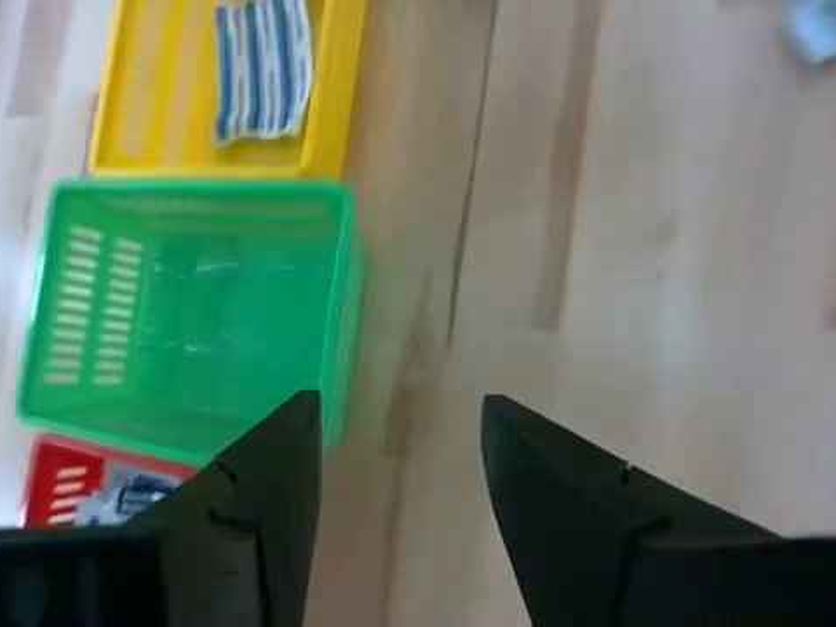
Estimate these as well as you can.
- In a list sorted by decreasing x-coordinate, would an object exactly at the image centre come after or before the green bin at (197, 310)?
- Before.
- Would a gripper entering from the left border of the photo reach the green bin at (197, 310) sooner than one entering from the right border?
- Yes.
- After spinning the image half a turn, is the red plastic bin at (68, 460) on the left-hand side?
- No.
